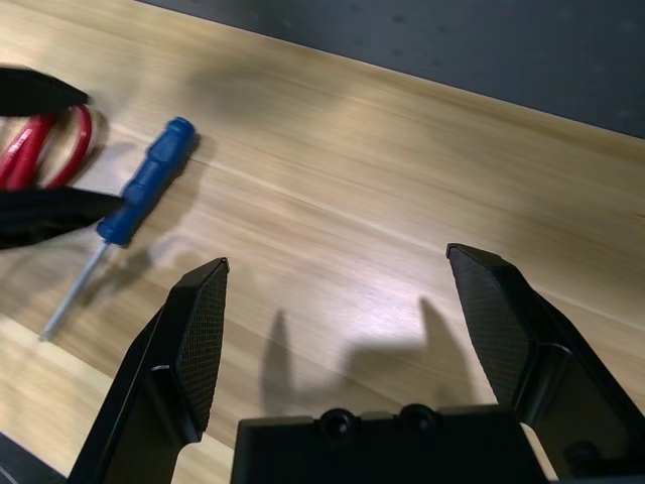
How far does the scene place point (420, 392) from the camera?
20.0 cm

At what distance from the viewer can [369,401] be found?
204mm

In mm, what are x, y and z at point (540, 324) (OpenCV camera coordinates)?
(47, 17, 82)

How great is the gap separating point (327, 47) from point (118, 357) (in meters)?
0.23

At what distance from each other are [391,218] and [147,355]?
0.17 meters

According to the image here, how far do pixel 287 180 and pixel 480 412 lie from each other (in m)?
0.19

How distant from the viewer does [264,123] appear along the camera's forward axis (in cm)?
25.1

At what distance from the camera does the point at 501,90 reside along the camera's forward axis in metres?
0.22

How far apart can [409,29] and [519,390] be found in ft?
0.63

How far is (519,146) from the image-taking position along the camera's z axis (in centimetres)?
22.4

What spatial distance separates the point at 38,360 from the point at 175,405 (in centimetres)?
20.1

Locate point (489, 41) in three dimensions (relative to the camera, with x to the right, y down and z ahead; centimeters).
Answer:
(8.6, -10.0, 19.5)

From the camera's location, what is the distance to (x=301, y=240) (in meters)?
0.23

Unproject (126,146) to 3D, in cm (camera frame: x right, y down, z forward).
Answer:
(-12.6, -6.3, 26.1)

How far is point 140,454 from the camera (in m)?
0.07

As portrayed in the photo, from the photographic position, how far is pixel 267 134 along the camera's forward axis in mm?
249

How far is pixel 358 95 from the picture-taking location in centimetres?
24.6

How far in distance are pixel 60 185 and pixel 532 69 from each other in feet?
0.95
